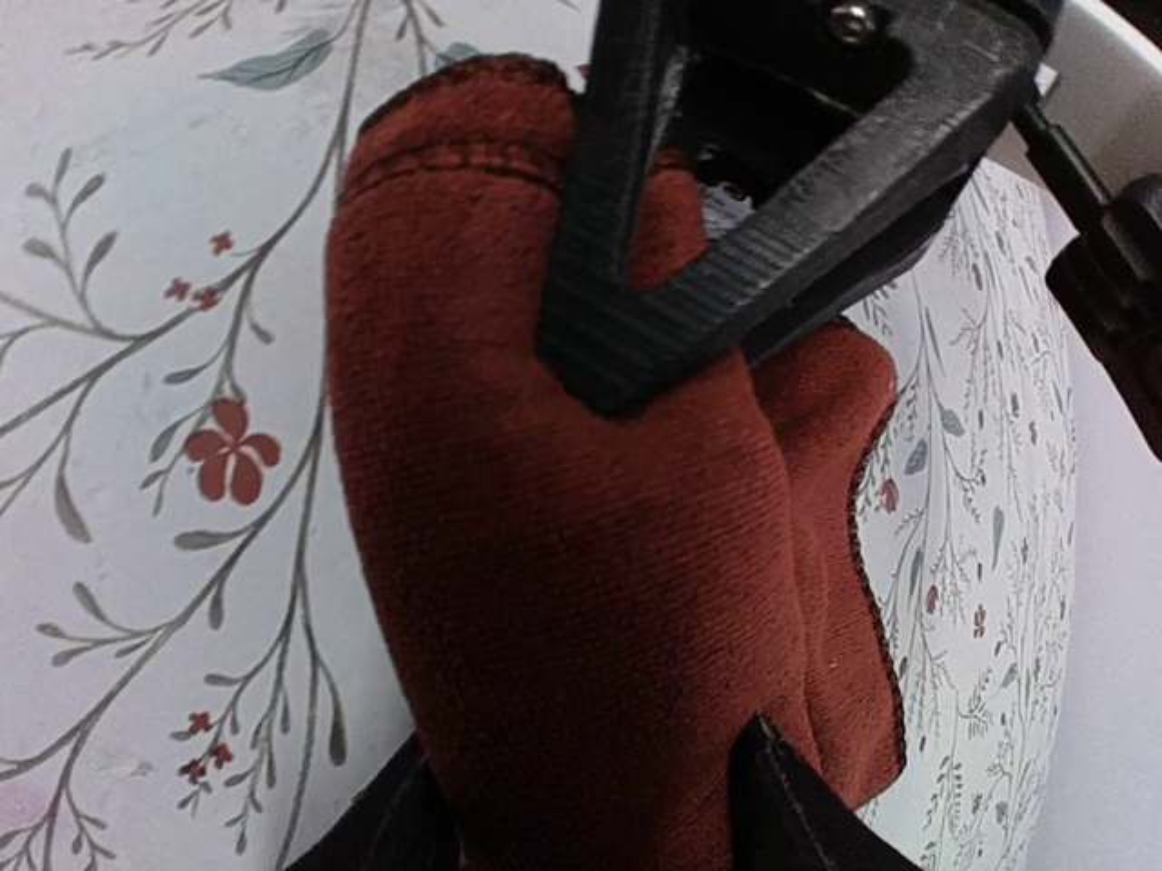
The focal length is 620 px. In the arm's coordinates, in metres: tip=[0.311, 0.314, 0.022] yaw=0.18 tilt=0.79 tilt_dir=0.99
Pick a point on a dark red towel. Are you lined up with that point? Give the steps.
Dark red towel: pixel (600, 590)
Where the gripper would land if it went straight down: (591, 747)
Error right in the image ≈ -0.016 m
Error up in the image ≈ 0.032 m
Image right, in the arm's axes = (cos(yaw), sin(yaw)) = (cos(0.18), sin(0.18)) = (0.984, 0.179)
Image up, in the arm's axes = (-sin(yaw), cos(yaw)) = (-0.179, 0.984)
Move = error right * image right + error up * image up = -0.016 * (0.984, 0.179) + 0.032 * (-0.179, 0.984) = (-0.021, 0.029) m
New position = tip + move = (0.311, 0.314) + (-0.021, 0.029) = (0.290, 0.343) m
Length of the move = sqrt((-0.021)^2 + 0.029^2) = 0.036 m
Lined up (within 0.02 m)? 0.036 >= 0.02, so no
